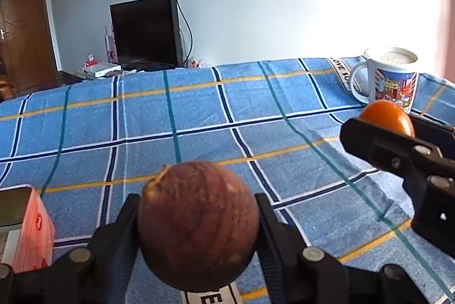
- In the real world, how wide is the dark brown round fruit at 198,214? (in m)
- I'd put it at 0.040 meters.
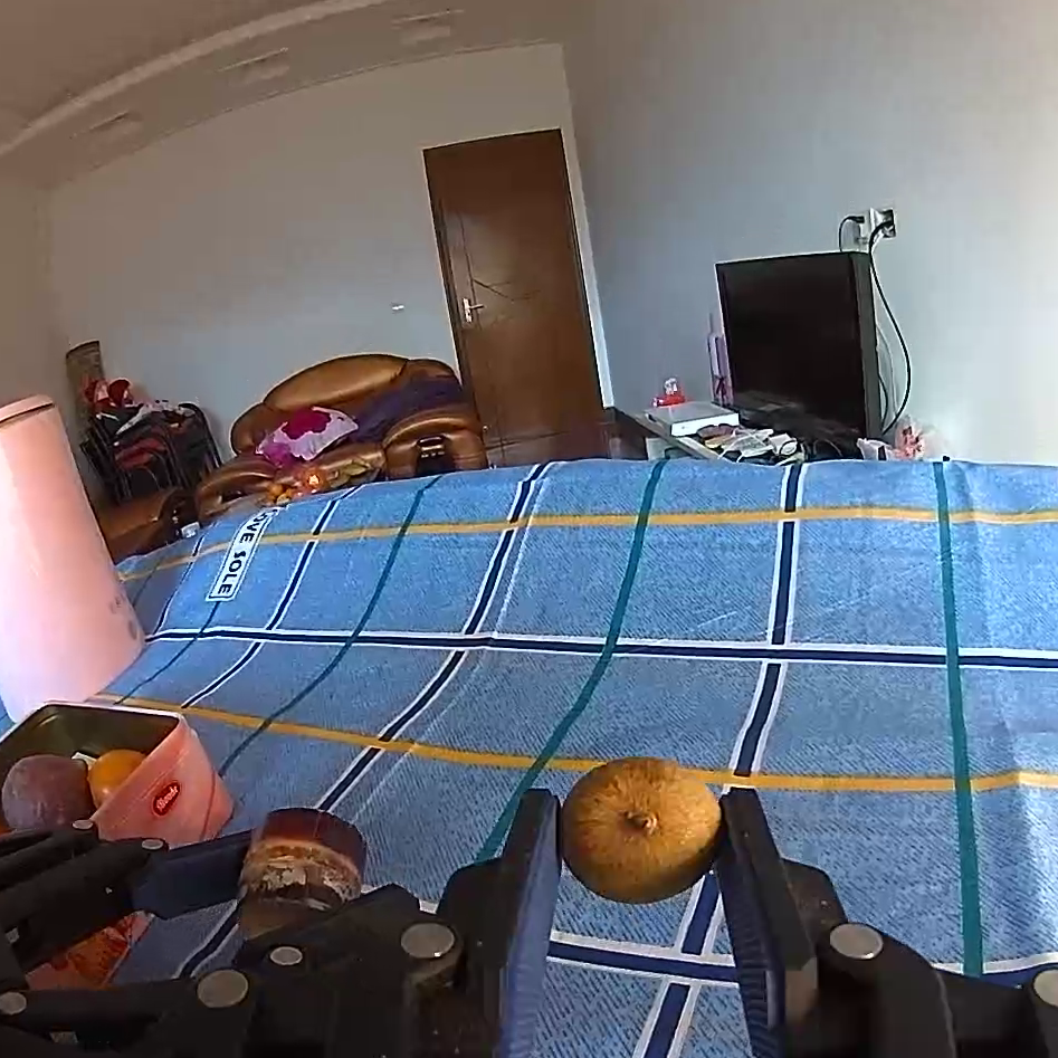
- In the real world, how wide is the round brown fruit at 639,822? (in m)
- I'd put it at 0.026 meters.
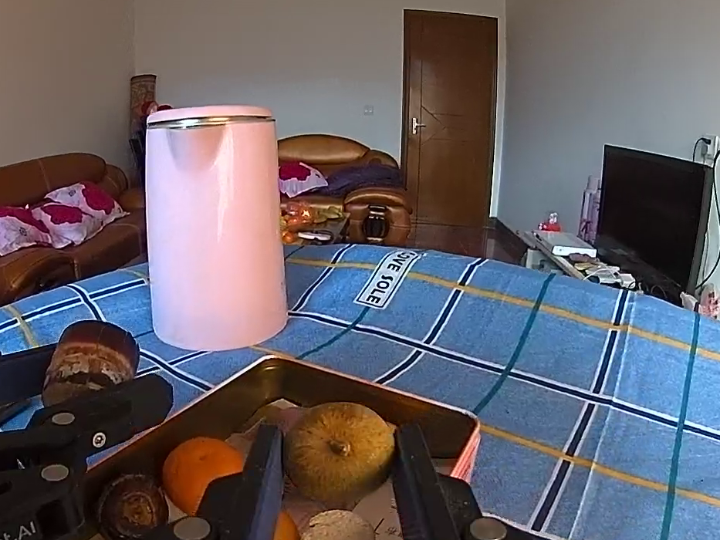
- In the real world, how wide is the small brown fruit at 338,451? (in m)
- I'd put it at 0.027 meters.
